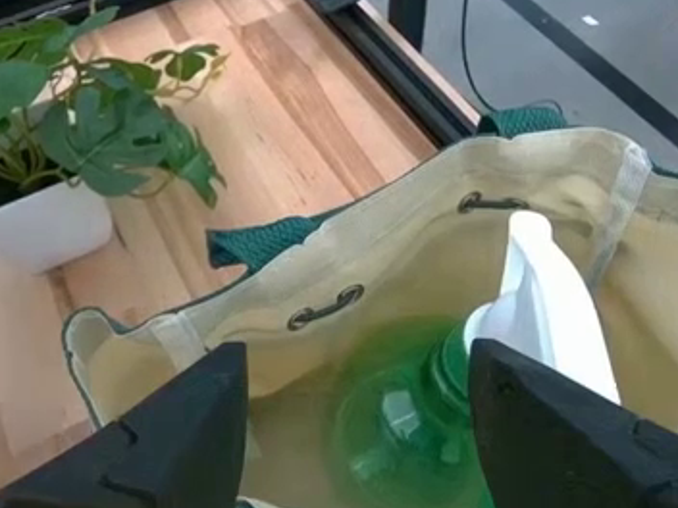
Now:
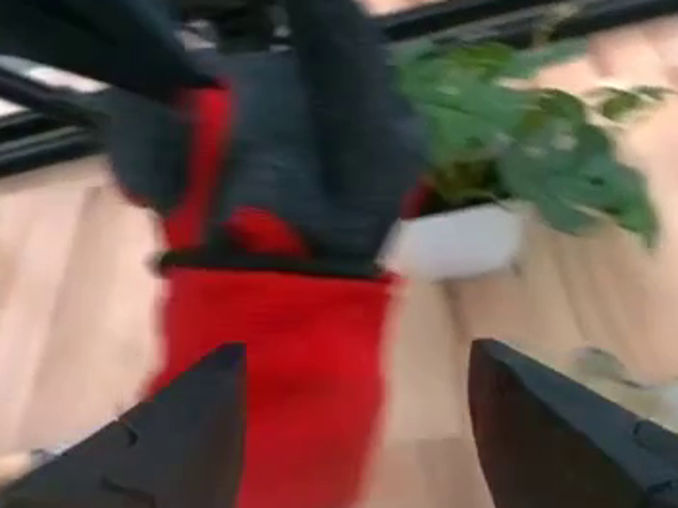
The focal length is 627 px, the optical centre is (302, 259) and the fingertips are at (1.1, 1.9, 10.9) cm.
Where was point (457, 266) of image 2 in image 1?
[60, 250]
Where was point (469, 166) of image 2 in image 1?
[30, 151]
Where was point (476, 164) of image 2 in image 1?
[36, 148]
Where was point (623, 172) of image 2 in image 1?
[171, 128]
